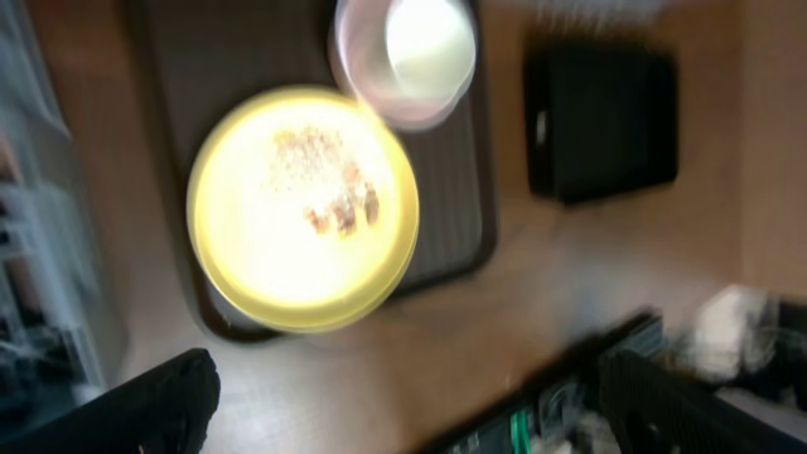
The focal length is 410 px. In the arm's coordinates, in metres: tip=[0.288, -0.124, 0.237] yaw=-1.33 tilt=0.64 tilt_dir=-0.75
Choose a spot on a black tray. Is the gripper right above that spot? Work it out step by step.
Black tray: at (222, 49)
Going straight down, the gripper lands at: (231, 238)
Gap right in the picture ~ 0.000 m
Gap up in the picture ~ 0.134 m
Picture right, in the arm's axes = (cos(yaw), sin(yaw)) = (cos(-1.33), sin(-1.33)) = (0.238, -0.971)
Picture up, in the arm's axes = (-sin(yaw), cos(yaw)) = (0.971, 0.238)
Move = gap right * picture right + gap up * picture up = 0.000 * (0.238, -0.971) + 0.134 * (0.971, 0.238) = (0.130, 0.032) m
Target = tip + move = (0.288, -0.124) + (0.130, 0.032) = (0.418, -0.092) m
Length of the move = sqrt(0.130**2 + 0.032**2) = 0.134 m
Lined up (within 0.02 m)? 0.134 >= 0.02, so no
